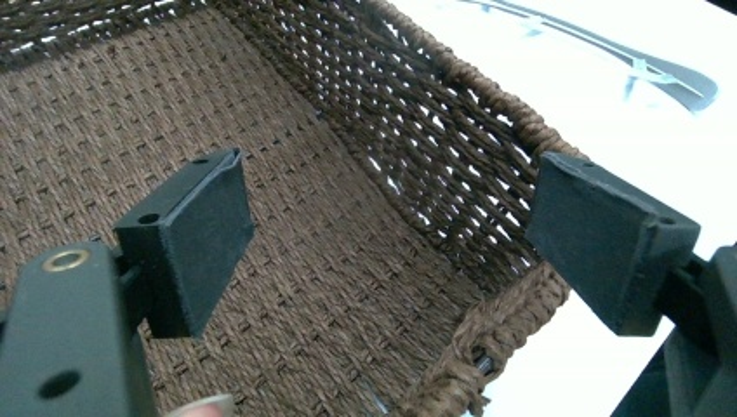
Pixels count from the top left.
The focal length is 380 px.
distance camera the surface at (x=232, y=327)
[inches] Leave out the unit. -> 8.1
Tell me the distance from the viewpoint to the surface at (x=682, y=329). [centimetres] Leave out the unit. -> 6.8
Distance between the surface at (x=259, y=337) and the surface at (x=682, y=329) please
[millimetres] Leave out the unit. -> 186
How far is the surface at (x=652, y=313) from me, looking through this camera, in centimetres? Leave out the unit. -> 7.5
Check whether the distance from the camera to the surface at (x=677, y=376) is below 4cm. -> No
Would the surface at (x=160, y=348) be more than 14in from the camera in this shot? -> No
